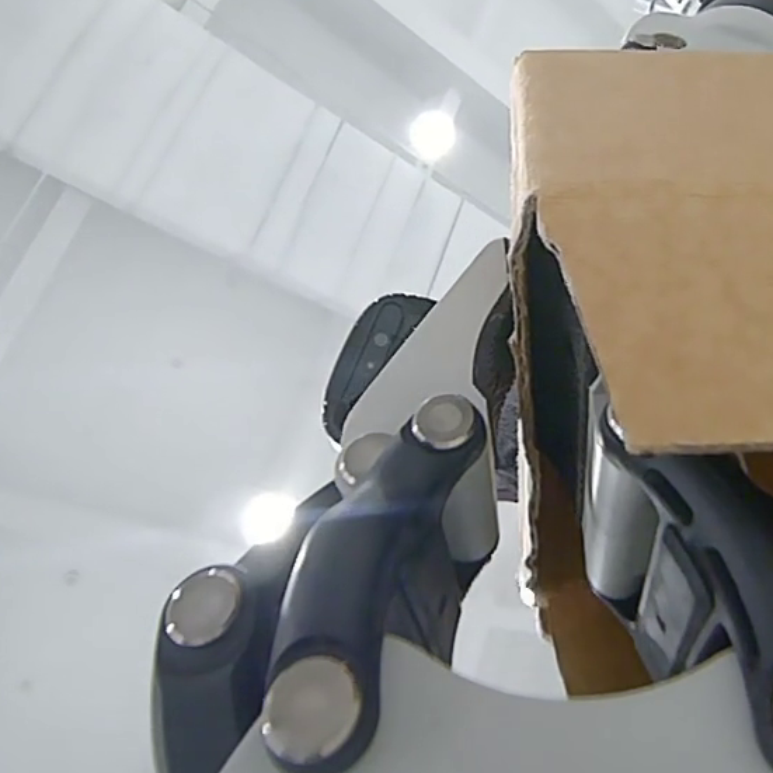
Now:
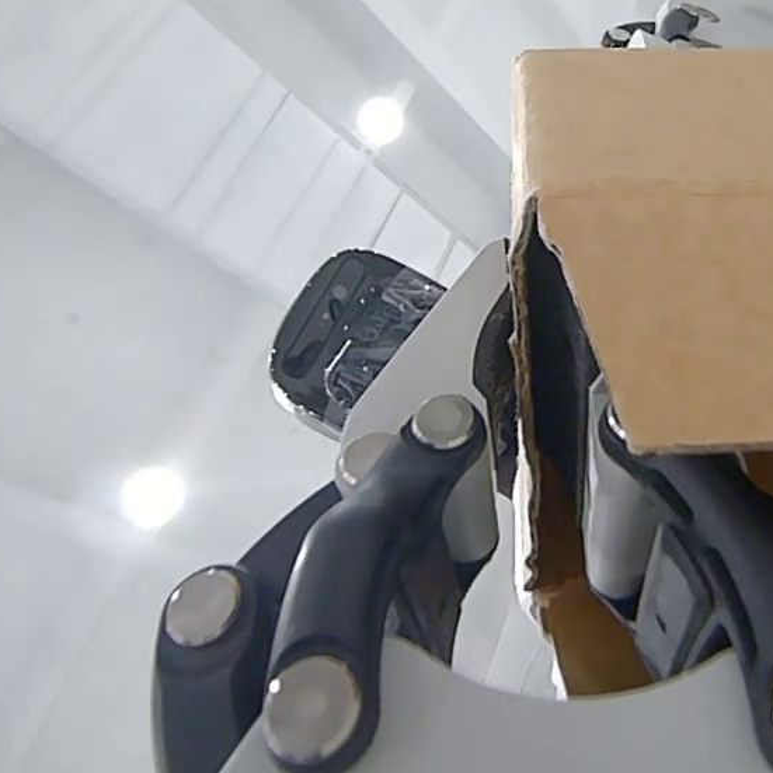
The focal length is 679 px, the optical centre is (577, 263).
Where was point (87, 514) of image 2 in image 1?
[212, 543]
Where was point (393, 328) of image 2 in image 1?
hidden
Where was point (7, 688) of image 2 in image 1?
hidden
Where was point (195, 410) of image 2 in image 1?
[300, 434]
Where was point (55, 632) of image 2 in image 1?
hidden
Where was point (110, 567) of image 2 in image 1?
hidden
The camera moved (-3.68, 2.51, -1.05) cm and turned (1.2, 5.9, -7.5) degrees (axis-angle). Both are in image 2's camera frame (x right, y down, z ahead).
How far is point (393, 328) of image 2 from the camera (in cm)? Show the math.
Match in image 1: hidden, so can't triangulate
Depth ≈ 55.5 cm
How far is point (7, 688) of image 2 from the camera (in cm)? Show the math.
Match in image 1: hidden, so can't triangulate
Depth ≈ 517.1 cm
